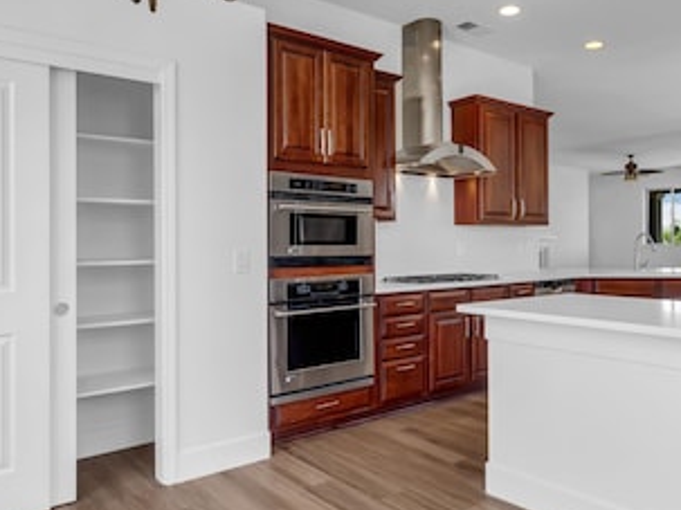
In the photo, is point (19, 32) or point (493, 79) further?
point (493, 79)

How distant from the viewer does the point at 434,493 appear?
2.79 meters

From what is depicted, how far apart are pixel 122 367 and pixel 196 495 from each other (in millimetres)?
1003

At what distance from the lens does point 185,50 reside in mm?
3084

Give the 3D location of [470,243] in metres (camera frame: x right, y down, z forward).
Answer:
(1.22, -0.10, 5.36)

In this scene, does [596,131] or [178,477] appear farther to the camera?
[596,131]

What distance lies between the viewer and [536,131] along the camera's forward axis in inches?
216

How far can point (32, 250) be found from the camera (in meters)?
2.74

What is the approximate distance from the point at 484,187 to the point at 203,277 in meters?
2.85

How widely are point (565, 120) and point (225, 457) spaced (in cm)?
668

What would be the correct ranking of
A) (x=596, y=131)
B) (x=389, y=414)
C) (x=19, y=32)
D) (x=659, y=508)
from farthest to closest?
1. (x=596, y=131)
2. (x=389, y=414)
3. (x=19, y=32)
4. (x=659, y=508)

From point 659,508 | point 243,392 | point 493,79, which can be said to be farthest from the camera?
point 493,79

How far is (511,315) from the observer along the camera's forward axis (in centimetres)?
242

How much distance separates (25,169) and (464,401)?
3.24 m

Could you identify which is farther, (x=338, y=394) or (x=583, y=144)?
(x=583, y=144)

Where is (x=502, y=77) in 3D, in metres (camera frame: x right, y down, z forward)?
(1.57, -1.70, 5.57)

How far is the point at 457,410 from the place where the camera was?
420cm

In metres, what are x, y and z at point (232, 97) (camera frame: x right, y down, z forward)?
(-0.57, -0.85, 3.25)

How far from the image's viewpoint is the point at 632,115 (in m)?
7.53

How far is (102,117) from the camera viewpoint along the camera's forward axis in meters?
3.49

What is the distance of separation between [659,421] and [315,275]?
6.95ft

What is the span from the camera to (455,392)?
15.0 feet

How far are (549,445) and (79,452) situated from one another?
8.41 ft
